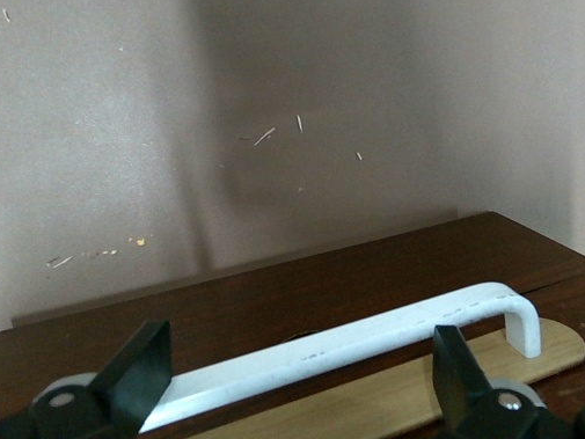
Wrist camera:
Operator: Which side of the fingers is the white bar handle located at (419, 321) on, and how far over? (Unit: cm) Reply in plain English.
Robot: Laterally, the white bar handle located at (419, 321) lies away from the gripper tips by 4.3 centimetres right.
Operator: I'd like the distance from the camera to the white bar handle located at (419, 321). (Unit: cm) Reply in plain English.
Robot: The camera sees the white bar handle located at (419, 321) at a depth of 16.1 centimetres.
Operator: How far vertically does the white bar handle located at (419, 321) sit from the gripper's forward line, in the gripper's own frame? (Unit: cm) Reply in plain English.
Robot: In the wrist view, the vertical jog that puts the tool tip in line with the white bar handle located at (419, 321) is 0.7 centimetres up.
